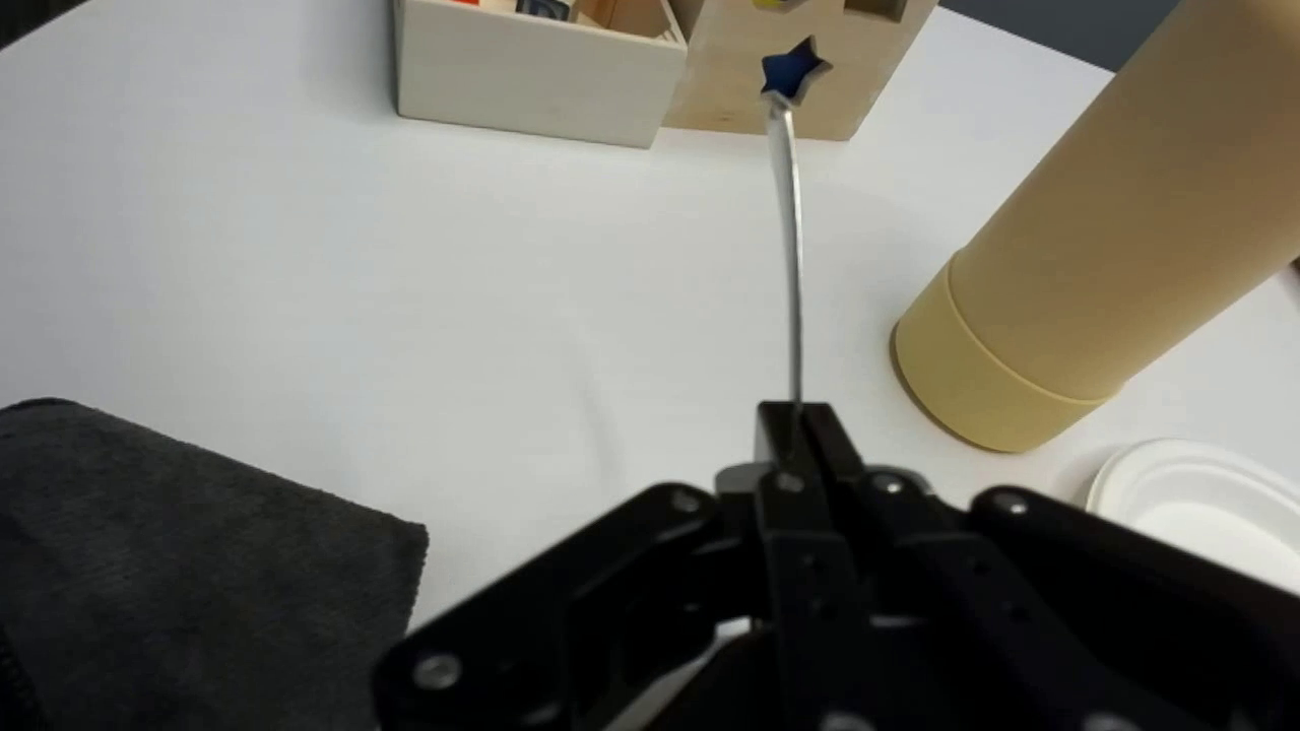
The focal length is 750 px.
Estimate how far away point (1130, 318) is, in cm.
28.3
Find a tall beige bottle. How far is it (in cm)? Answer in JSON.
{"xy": [1140, 231], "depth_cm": 26.4}
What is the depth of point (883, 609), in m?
0.11
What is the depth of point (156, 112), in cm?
31.6
